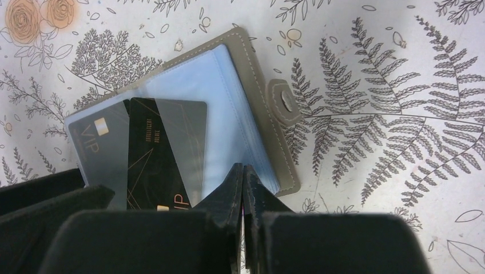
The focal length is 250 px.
Relative to my fingertips, how far to the side is the dark VIP card at (x=155, y=185)? (Unit: m)
Left: 0.058 m
